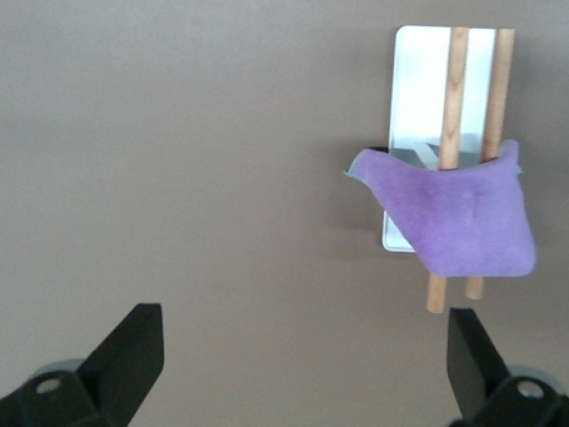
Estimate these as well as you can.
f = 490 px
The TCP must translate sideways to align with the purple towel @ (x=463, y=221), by 11.0 cm right.
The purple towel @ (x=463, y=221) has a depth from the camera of 38.8 cm.
